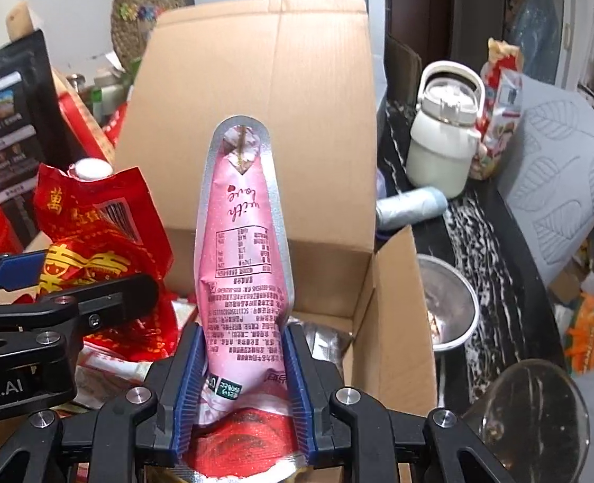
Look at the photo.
Of the white kettle located at (x=444, y=135) and the tall pink snack pouch located at (x=243, y=257), nearest the camera position is the tall pink snack pouch.
The image puts the spot at (x=371, y=360) at a depth of 7.6 inches.
Of the spot at (x=222, y=89) and the spot at (x=238, y=298), the one in front from the camera's view is the spot at (x=238, y=298).
Along the camera's viewing axis, the spot at (x=210, y=411) is 3.7 inches out.
Of the spot at (x=122, y=467) and the spot at (x=70, y=208), the one nearer the lens is the spot at (x=122, y=467).
The distance between the lens and the spot at (x=267, y=303) is 4.4 inches.
As the crow flies, the tall pink snack pouch located at (x=243, y=257) to the white kettle located at (x=444, y=135) is 14.5 inches.
